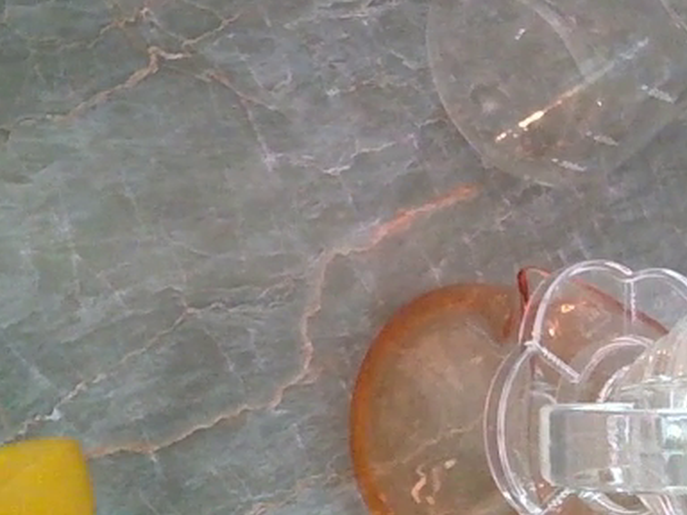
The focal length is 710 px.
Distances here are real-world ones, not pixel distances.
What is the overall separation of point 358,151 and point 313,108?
0.024m

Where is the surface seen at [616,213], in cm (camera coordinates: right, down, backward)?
(13.2, -2.1, -32.9)

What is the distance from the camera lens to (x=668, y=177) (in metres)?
0.348

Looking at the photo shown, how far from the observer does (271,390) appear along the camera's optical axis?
0.248 metres

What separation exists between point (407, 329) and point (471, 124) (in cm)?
9.7

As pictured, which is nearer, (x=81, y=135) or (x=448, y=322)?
(x=81, y=135)

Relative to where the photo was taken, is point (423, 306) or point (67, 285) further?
point (423, 306)

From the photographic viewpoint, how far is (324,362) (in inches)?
10.16

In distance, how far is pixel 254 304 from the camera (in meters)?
0.251

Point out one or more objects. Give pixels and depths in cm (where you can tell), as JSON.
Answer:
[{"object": "amber saucer", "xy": [410, 446], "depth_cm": 26.5}, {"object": "clear glass carafe", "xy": [569, 50]}]

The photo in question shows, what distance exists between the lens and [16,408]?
21.8 cm

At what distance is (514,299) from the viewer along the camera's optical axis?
0.969 ft

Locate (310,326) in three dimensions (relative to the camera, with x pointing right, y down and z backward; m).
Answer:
(-0.011, 0.025, -0.258)

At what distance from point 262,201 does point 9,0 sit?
10.3cm

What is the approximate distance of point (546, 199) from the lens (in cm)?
31.2

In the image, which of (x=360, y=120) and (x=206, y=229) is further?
(x=360, y=120)

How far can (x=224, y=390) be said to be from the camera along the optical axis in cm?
24.2

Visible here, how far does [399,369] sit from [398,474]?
1.49 inches
